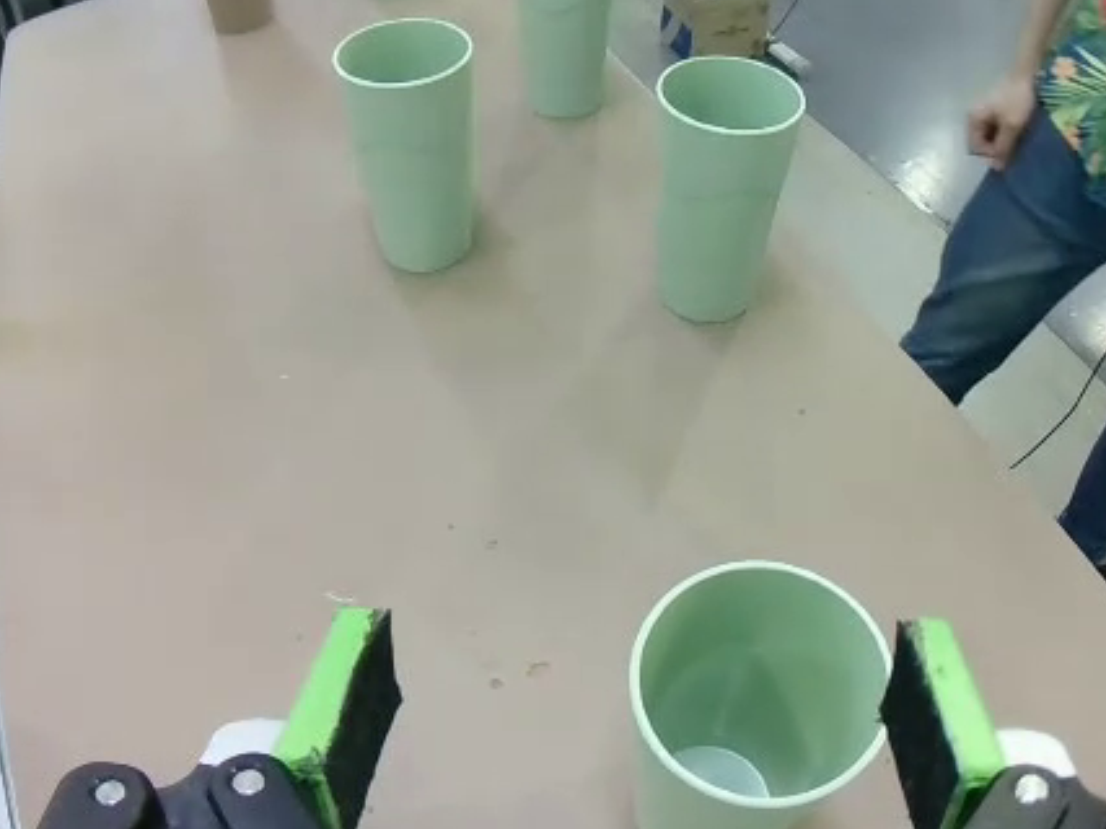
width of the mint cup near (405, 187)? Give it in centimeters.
7.8cm
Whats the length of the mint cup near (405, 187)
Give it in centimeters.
17.6cm
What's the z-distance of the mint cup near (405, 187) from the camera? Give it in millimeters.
593mm
